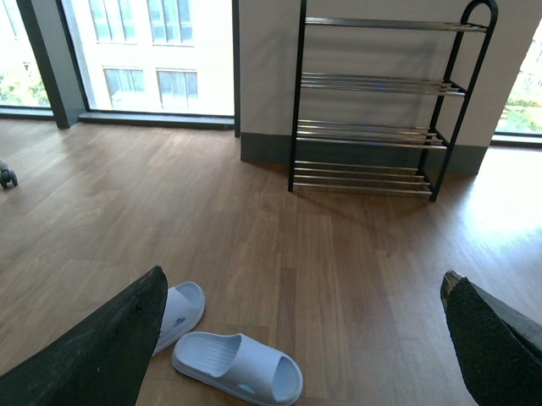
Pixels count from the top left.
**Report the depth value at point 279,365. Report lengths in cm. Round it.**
Estimated at 55 centimetres.

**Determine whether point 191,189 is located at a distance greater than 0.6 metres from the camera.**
yes

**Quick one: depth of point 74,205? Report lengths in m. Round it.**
1.04 metres or so.

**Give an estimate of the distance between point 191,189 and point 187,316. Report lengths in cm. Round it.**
Estimated: 57 centimetres.

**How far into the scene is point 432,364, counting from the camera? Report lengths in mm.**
The depth is 602 millimetres.

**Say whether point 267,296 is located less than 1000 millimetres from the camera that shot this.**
yes

